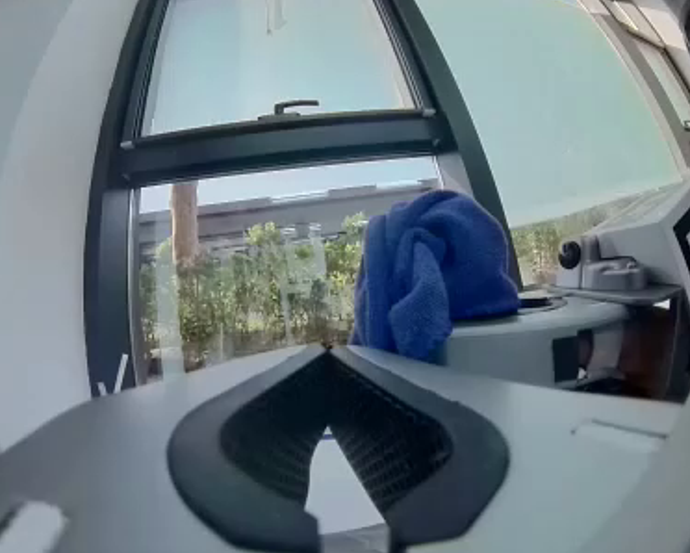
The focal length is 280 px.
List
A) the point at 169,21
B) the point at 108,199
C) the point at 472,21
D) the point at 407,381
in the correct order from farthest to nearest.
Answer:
the point at 472,21, the point at 169,21, the point at 108,199, the point at 407,381

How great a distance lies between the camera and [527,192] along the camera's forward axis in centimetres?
75.6

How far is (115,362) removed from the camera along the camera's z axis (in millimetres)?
530

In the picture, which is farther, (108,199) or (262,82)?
(262,82)

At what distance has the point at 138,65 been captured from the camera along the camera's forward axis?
1.788 feet

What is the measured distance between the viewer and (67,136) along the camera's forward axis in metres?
0.39

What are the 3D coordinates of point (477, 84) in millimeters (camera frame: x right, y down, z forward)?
(456, -606, 737)

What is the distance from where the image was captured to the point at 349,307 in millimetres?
702

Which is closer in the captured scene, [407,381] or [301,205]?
[407,381]

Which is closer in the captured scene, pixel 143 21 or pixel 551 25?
pixel 143 21

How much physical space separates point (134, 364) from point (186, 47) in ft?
3.17

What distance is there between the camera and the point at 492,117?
741 mm

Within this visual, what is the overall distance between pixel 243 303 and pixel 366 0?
3.721 feet

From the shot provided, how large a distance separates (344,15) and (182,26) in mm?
590

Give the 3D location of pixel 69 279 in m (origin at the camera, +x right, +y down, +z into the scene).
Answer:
(-0.560, 0.039, 0.433)

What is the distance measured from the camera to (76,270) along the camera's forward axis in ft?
1.50

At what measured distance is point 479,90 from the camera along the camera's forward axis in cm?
73.6

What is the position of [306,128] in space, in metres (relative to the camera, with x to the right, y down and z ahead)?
(-0.093, -0.366, 0.626)

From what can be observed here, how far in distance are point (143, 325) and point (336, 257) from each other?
0.53m

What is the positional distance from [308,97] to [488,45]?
74.2 centimetres

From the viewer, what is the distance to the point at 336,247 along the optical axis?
2.303 ft

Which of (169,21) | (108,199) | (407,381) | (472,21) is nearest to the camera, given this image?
(407,381)

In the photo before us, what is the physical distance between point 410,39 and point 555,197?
2.273 feet
